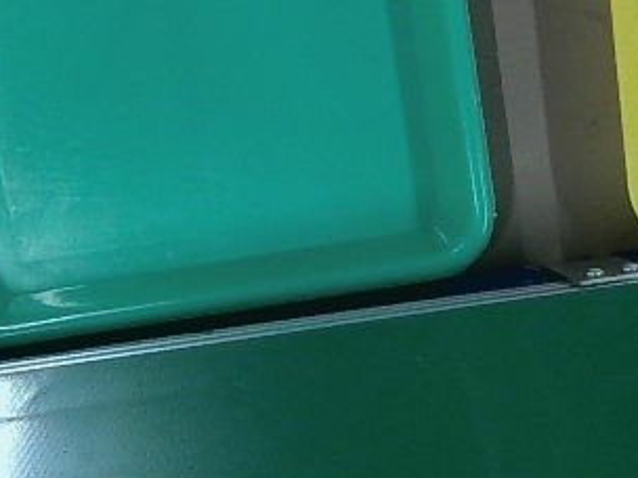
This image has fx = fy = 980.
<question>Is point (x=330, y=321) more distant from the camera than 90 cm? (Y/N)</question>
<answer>N</answer>
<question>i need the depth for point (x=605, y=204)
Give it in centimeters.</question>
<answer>It's 45.3 cm away.</answer>
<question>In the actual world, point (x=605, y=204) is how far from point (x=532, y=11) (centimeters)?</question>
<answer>Around 9.5 cm.</answer>
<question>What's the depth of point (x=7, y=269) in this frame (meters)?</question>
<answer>Looks like 0.460 m.</answer>
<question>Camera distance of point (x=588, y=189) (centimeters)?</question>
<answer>Close to 45.2 cm.</answer>
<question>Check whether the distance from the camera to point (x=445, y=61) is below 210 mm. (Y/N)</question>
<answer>N</answer>
